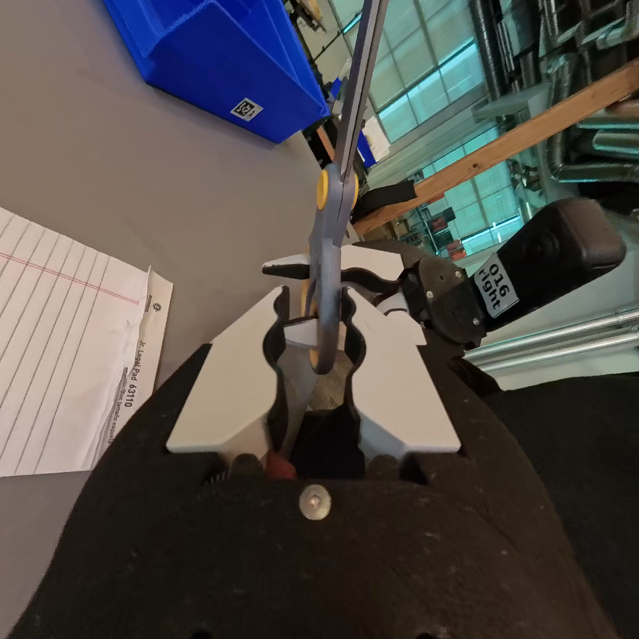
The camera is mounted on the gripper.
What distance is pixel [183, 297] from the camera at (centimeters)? 21.9 centimeters
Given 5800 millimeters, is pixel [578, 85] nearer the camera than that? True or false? True
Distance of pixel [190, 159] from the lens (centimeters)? 28.4 centimeters
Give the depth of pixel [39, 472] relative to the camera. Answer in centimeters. 12.4 centimeters
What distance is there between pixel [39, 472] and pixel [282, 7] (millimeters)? 642 millimeters
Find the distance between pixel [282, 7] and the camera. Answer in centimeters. 42.3 centimeters
